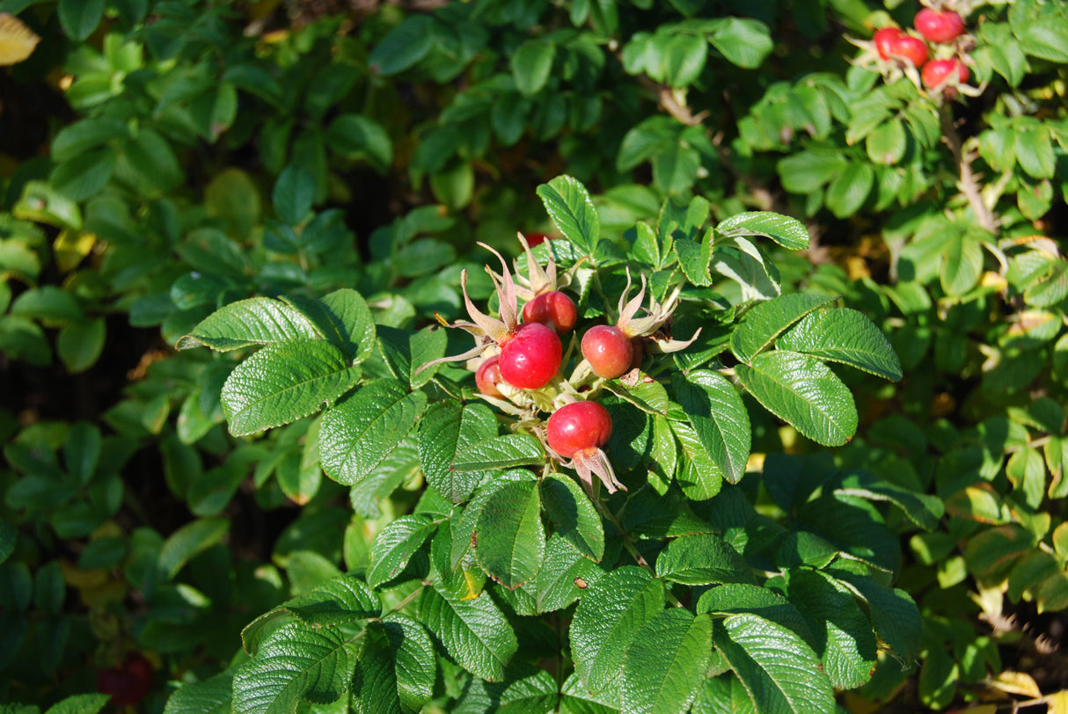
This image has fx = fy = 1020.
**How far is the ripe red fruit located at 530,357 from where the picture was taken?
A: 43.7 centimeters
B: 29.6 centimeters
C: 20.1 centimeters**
B

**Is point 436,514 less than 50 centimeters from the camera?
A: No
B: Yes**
B

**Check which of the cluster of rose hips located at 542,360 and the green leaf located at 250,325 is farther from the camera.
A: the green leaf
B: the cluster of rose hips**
A

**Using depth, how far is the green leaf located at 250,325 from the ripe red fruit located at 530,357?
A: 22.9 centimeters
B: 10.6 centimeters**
B

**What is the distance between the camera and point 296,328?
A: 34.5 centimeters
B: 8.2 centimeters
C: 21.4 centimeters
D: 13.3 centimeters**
A

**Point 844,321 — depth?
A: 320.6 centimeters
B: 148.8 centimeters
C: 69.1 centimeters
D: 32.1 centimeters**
D

